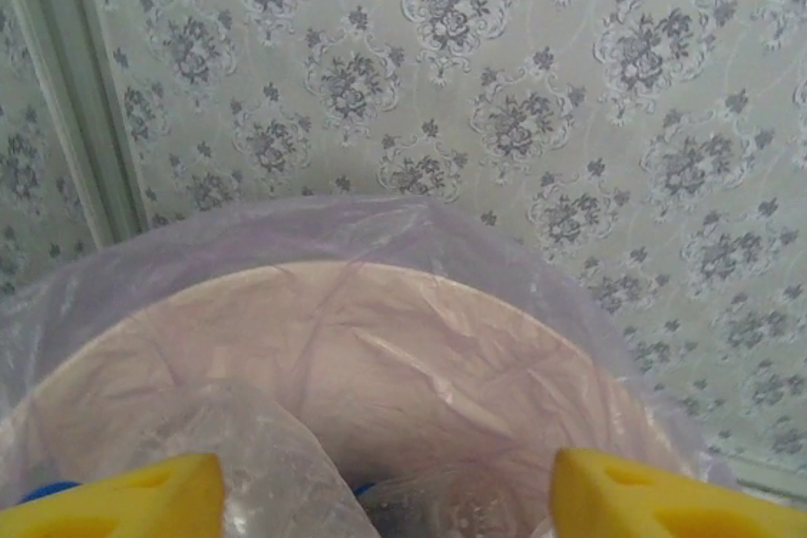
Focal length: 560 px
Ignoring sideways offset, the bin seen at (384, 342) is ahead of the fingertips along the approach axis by 0.175 metres.
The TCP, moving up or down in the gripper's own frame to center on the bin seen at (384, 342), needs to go 0.085 metres down.
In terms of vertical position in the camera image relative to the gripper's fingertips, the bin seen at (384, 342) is further up.
